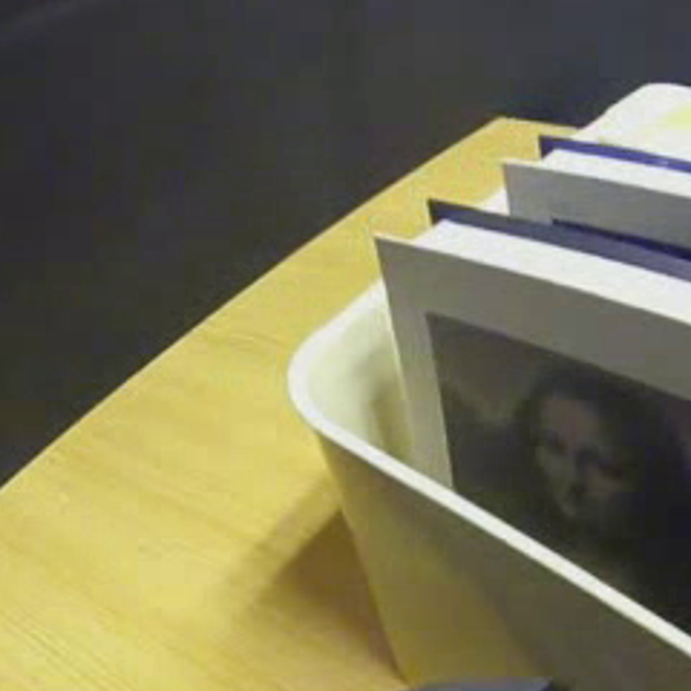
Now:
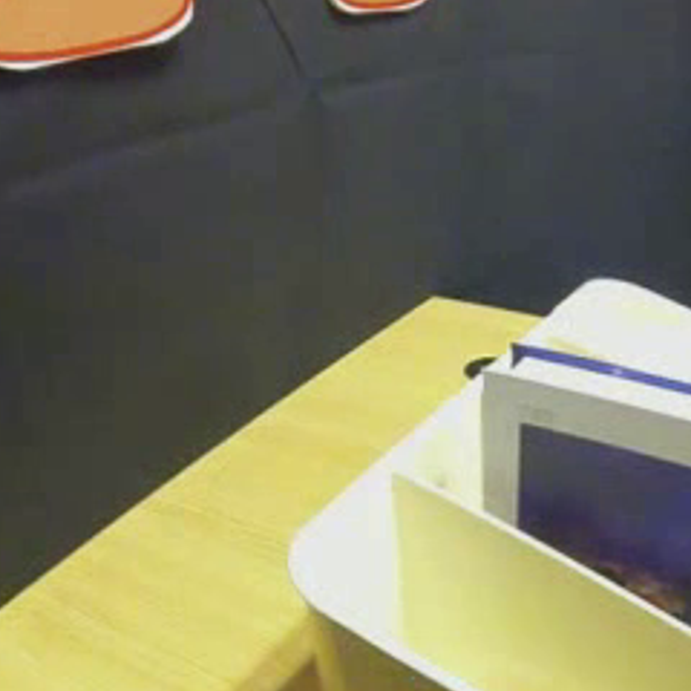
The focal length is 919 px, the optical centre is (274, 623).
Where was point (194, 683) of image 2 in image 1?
[238, 518]
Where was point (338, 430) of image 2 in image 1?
hidden
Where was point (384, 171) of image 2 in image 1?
out of view
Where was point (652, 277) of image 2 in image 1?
out of view
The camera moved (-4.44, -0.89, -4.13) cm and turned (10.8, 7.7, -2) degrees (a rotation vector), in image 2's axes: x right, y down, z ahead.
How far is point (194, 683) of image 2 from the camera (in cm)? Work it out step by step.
In image 1: (238, 518)
Lens distortion: too large to triangulate
Depth by eye ≈ 57.7 cm
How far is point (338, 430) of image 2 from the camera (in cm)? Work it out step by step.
In image 1: hidden, so can't triangulate
Depth by eye ≈ 76.3 cm
